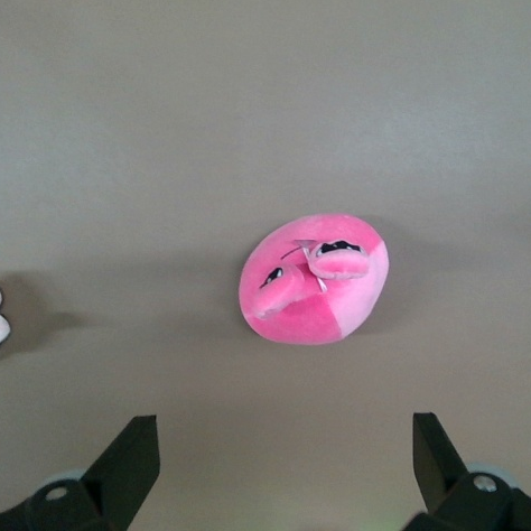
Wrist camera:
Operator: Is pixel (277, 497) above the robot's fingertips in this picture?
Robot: No.
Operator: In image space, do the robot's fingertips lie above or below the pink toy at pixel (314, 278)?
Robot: The robot's fingertips appear below the pink toy at pixel (314, 278) in the photo.
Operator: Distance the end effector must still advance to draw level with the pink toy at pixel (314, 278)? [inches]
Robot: Around 11.0 inches to go.
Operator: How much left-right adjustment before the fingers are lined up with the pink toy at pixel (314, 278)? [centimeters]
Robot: 1.2 centimeters to the right.
